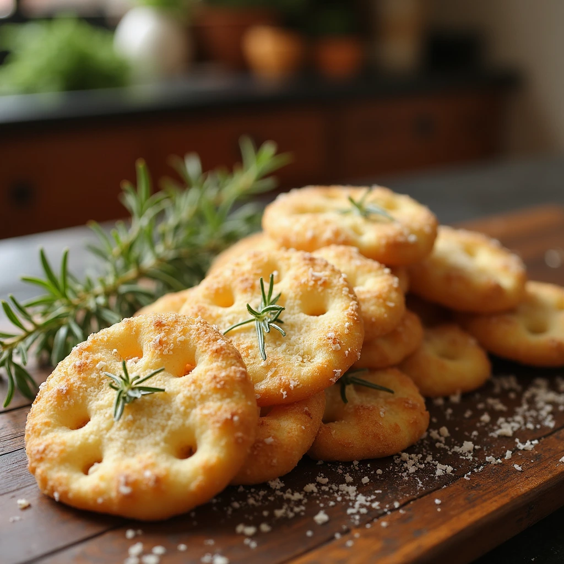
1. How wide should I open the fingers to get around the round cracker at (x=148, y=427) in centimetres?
approximately 6.5 centimeters
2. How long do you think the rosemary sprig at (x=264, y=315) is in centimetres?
approximately 2.5 centimeters
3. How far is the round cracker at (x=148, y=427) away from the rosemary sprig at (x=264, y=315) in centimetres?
approximately 4.6 centimeters
